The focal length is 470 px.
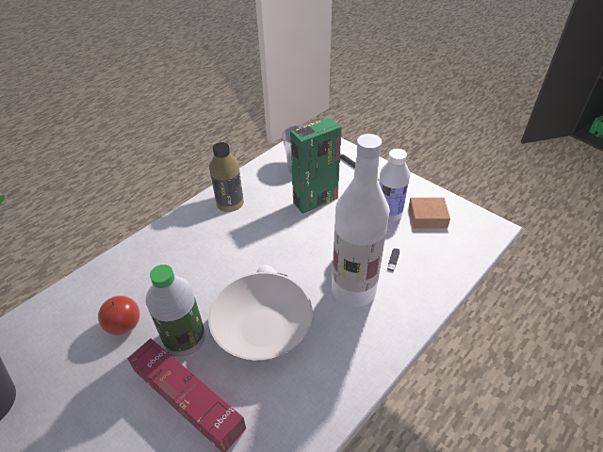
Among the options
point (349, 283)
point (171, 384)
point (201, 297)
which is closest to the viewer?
point (171, 384)

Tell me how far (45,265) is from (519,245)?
6.089 ft

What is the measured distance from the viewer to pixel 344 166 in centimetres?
102.9

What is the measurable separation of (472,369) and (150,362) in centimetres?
114.8

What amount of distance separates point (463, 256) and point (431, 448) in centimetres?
75.0

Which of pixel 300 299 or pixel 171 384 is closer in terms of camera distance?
pixel 171 384

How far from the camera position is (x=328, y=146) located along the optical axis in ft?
2.771

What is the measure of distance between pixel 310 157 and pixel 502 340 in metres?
1.092

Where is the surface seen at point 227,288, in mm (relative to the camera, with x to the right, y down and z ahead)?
(-118, 100, 746)

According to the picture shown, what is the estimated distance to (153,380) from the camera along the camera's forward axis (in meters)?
0.642

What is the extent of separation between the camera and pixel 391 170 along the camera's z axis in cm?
83.2

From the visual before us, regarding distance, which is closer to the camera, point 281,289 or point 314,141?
point 281,289

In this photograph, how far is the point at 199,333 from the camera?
70.2 cm

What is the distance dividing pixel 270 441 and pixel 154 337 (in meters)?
0.246

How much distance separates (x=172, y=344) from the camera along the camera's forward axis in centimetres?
68.5

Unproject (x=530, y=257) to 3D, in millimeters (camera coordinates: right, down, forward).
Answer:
(884, 122, 1806)

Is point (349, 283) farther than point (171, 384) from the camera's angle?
Yes

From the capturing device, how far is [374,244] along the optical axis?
666 mm

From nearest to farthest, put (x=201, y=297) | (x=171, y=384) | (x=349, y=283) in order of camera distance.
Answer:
1. (x=171, y=384)
2. (x=349, y=283)
3. (x=201, y=297)

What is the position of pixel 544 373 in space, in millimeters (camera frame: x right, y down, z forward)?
(762, 463, 1472)

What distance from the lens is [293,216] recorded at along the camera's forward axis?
0.921 meters

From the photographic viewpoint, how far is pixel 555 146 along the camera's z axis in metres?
2.304

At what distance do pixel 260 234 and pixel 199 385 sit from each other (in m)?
0.326
